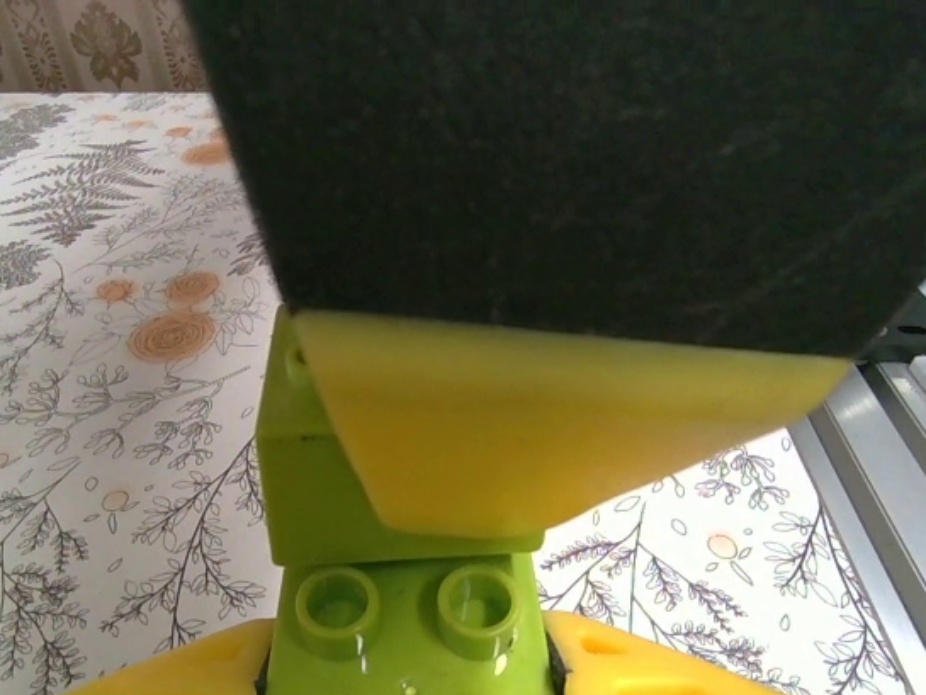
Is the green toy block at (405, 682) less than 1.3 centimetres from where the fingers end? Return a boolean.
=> false
